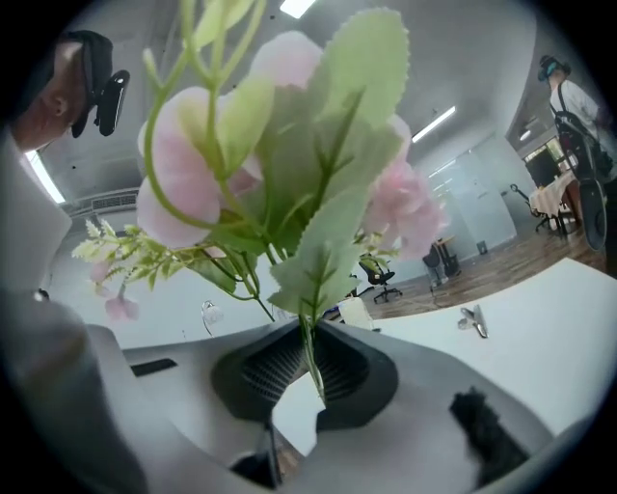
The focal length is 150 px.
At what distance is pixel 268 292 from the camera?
9.137ft

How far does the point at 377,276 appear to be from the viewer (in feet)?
10.765

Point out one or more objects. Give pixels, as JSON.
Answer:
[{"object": "thin green stem", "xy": [311, 352]}, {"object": "metal clip", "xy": [471, 320]}]
